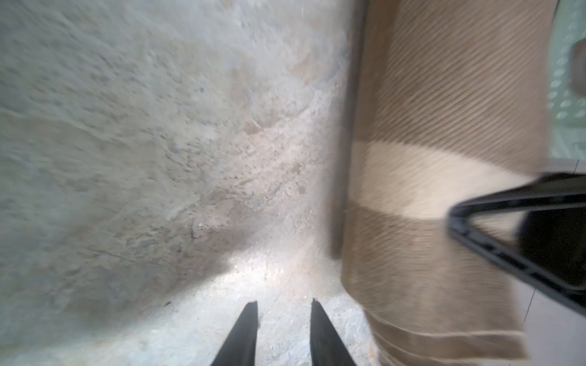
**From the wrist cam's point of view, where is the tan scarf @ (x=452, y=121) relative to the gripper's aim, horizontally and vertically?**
The lateral and vertical move bringing the gripper in line with the tan scarf is 7.2 cm right and 7.3 cm up.

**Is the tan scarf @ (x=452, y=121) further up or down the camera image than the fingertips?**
The tan scarf @ (x=452, y=121) is further up in the camera image.

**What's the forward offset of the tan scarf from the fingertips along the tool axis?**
The approach depth from the fingertips to the tan scarf is about 2.9 cm.

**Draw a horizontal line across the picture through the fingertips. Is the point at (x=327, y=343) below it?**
Yes.

